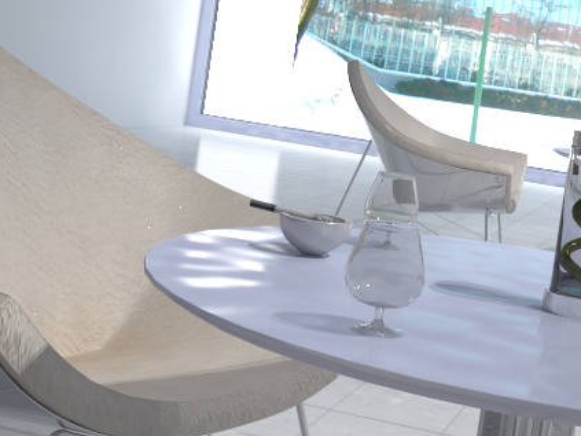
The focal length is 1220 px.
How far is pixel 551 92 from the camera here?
36.0 feet

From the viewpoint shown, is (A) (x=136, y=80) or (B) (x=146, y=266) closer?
(B) (x=146, y=266)

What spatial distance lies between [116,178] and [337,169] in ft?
20.4

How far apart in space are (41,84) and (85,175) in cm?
17

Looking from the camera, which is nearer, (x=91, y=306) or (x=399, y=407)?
(x=91, y=306)

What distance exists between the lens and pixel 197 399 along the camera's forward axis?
1577mm

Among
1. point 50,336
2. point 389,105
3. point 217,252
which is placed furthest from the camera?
point 389,105

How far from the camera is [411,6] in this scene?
37.2ft

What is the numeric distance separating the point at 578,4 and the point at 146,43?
4.02 metres

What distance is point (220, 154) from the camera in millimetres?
8210

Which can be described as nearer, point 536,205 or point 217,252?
point 217,252

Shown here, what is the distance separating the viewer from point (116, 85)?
360 inches

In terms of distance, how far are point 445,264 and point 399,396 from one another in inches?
57.9

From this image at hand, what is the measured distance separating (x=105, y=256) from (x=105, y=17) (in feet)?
23.0

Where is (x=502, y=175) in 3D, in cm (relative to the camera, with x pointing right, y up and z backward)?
(75, 15, -428)

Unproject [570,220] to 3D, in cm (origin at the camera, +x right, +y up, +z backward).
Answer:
(28, 0, -121)

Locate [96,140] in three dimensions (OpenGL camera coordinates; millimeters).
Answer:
(-324, 131, -2094)

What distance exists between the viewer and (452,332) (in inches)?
42.2

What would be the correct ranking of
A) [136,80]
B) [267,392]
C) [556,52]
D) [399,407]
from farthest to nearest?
[556,52] → [136,80] → [399,407] → [267,392]

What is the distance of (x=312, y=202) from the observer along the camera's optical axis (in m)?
6.28

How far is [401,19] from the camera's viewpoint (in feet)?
37.4

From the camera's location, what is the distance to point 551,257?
1.61m

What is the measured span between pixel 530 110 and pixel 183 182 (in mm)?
9276
